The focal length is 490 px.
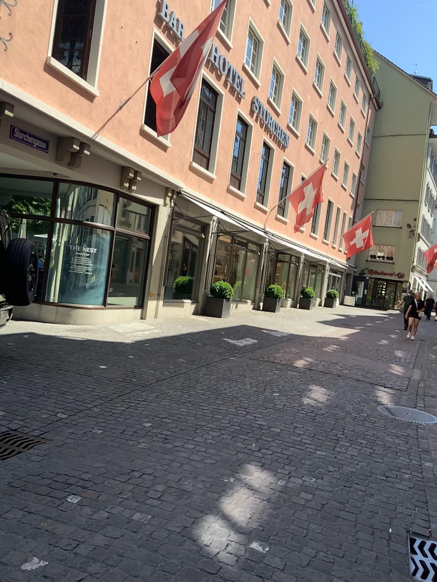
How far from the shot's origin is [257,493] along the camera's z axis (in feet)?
10.3

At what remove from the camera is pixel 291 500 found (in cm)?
312

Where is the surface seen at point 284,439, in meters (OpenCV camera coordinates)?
(0.57, 1.31, 4.27)

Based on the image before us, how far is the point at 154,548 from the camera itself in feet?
7.75

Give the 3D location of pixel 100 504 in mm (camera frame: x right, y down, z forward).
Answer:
(-664, 1201, 2711)

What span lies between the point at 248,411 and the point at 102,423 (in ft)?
4.97

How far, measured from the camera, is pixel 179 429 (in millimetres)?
4168

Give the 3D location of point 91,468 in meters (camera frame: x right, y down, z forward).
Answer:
(-0.84, 1.18, 3.20)

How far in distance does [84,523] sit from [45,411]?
200 centimetres

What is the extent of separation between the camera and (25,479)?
9.65 ft

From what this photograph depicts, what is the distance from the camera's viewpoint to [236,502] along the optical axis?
2961mm

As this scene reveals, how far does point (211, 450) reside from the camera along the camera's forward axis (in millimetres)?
3770

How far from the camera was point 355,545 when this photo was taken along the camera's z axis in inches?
106

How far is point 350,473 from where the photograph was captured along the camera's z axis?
3732mm
